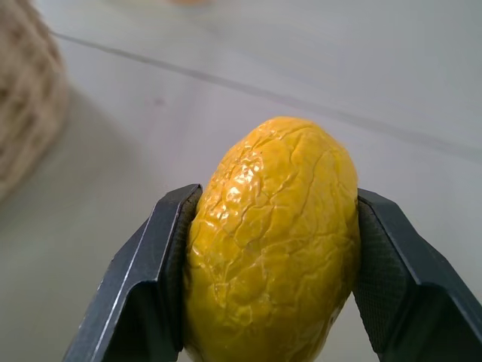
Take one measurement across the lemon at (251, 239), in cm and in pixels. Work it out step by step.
Real span ≈ 4.2 cm
Edges: (188, 239), (358, 239)
Span in the image = 358 − 188 = 170 px
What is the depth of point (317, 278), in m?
0.06
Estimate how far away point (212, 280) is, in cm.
6.2
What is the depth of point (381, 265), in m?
0.07
